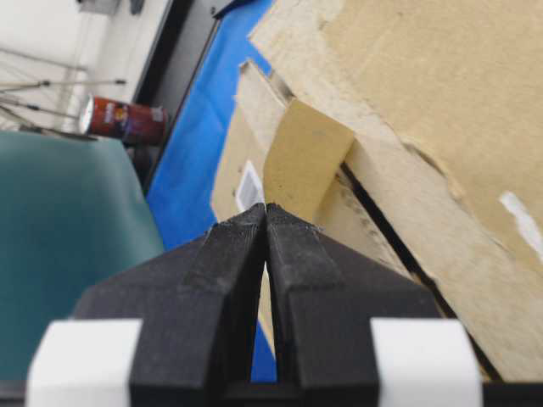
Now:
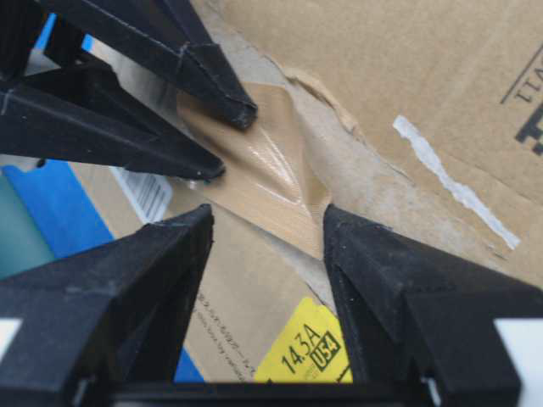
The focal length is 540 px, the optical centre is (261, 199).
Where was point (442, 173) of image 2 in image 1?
[541, 250]
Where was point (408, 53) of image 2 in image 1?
[525, 135]
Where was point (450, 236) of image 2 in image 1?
[541, 315]
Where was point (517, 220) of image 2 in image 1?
out of view
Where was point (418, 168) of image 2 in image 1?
[519, 244]
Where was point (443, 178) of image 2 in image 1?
[541, 255]
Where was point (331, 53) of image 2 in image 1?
[450, 127]
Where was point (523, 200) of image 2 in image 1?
out of view
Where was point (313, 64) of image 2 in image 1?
[431, 135]
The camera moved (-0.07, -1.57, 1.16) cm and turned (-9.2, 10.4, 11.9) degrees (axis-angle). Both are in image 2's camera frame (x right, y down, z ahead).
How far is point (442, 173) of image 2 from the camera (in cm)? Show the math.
In image 1: (541, 250)
Lens distortion: small
Corrected for the turn = (541, 250) rotated by (9.2, -10.4, -11.9) degrees = (423, 118)
Shift in y = 118 − 173 = -55 px
Pixels from centre = 118 − 199 = -81 px
Depth = (focal length × move down − pixels from centre × move ahead) ÷ shift = (540 × (-1.57) − (-81) × 1.16) ÷ (-55) = (-847.8 − (-93.96)) ÷ (-55) = -753.84 ÷ (-55) = 13.7 cm
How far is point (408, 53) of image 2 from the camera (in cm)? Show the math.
In image 1: (525, 135)
Lens distortion: small
Corrected for the turn = (525, 135) rotated by (9.2, -10.4, -11.9) degrees = (394, 10)
Shift in y = 10 − 53 = -43 px
Pixels from centre = 10 − 199 = -189 px
Depth = (focal length × move down − pixels from centre × move ahead) ÷ shift = (540 × (-1.57) − (-189) × 1.16) ÷ (-43) = (-847.8 − (-219.24)) ÷ (-43) = -628.56 ÷ (-43) = 14.6 cm
